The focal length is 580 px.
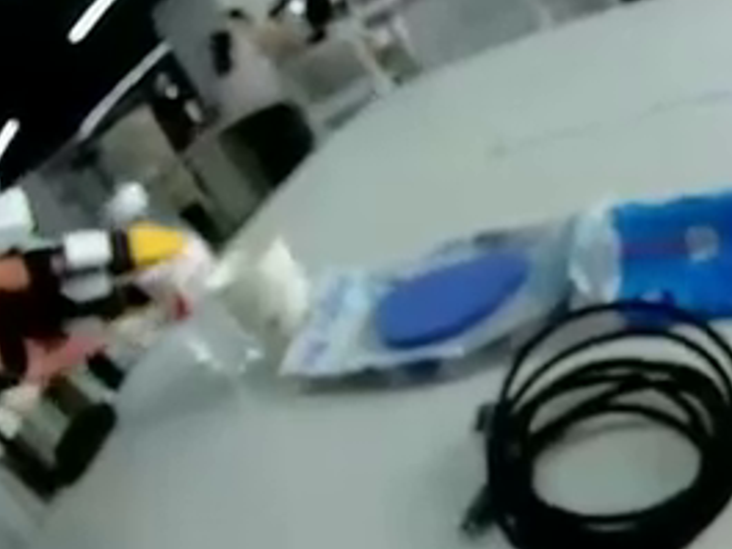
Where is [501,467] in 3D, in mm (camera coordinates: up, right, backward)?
(-76, 52, -217)

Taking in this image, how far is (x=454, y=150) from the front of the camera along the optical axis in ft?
2.072

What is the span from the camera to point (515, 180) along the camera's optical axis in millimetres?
477

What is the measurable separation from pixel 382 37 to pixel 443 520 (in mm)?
3838

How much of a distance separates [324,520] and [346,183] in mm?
540

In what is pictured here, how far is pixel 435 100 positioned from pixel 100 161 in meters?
4.188

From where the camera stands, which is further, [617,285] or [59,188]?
[59,188]

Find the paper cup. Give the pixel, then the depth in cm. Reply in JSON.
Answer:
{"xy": [266, 293], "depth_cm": 40.6}

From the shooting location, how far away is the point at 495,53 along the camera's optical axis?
1005mm

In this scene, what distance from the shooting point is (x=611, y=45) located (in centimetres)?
70.5

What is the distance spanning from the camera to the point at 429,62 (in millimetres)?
1206

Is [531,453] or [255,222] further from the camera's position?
[255,222]

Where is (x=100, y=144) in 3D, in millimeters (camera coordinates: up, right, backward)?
(1097, -2173, -4324)

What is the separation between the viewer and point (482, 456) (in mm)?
251

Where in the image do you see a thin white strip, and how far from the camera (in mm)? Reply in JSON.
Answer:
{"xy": [647, 114], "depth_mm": 459}

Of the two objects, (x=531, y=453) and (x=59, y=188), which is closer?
(x=531, y=453)

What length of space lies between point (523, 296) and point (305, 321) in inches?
6.47

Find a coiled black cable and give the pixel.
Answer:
[622, 437]

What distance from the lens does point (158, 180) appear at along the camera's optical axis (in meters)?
4.281

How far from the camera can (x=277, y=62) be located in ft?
10.453
